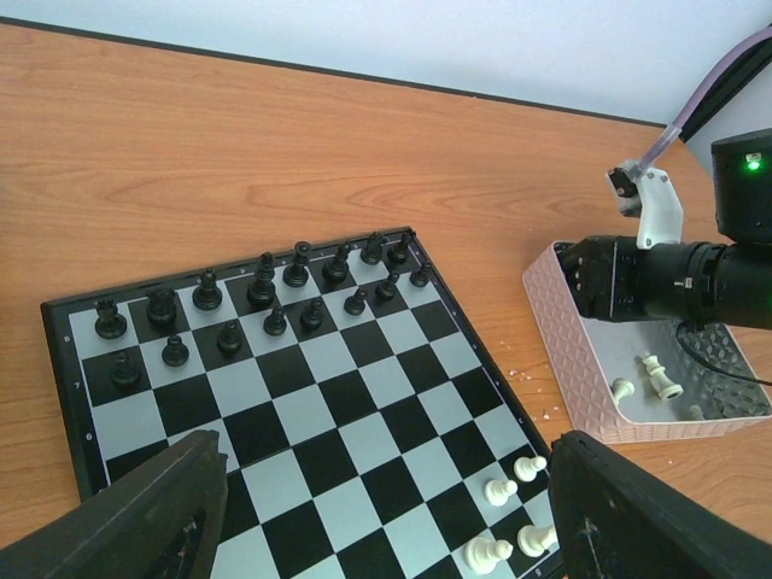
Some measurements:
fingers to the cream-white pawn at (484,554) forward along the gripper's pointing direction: 11.2cm
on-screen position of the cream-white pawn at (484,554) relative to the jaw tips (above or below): below
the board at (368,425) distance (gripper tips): 22.0cm
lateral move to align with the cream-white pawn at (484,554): right 5.7cm
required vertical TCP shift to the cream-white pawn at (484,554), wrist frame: down 18.2cm
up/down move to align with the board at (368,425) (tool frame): down 13.7cm
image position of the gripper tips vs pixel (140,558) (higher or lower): higher
